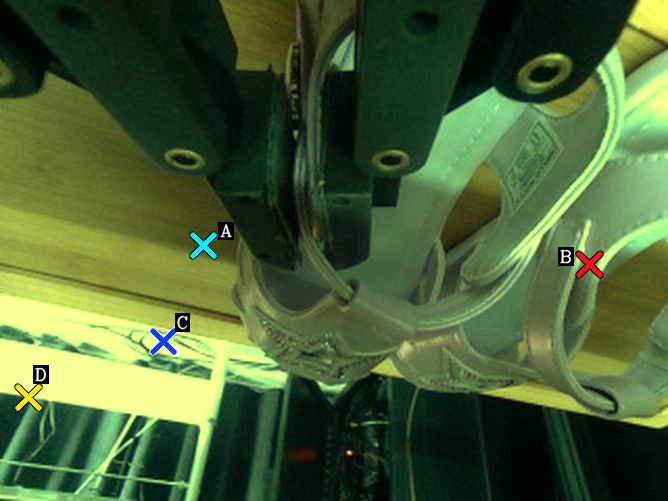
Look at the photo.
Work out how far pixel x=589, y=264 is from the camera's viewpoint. Around 0.11 m
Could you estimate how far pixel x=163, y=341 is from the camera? Around 1.87 m
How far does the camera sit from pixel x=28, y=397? Around 1.84 m
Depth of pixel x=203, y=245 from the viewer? Around 0.20 m
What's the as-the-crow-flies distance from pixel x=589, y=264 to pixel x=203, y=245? Around 0.15 m
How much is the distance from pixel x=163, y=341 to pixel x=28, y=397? Around 0.55 m
